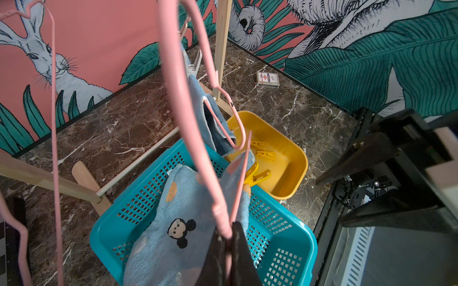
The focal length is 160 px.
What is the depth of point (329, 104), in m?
0.627
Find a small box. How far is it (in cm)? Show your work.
Pixel: (267, 79)
Edge pixels: (256, 78), (278, 81)
Size in the image = sqrt((278 - 256)**2 + (81 - 78)**2) = 22 px
True size ~ 9.0 cm
Depth = focal length * true size / size in the image = 160 * 9.0 / 22 = 65.5 cm
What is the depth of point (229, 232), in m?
0.079
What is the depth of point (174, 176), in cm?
36.8
